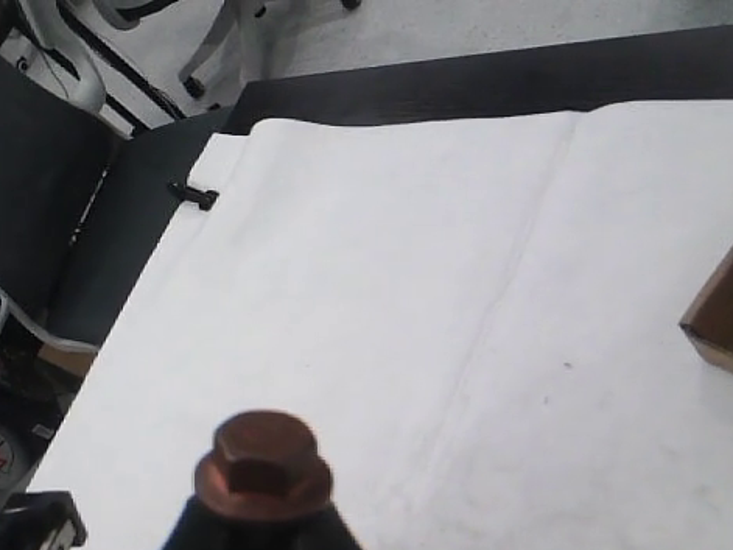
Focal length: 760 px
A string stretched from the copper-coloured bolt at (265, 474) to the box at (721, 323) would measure thirty-five centimetres.
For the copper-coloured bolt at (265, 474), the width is two centimetres.
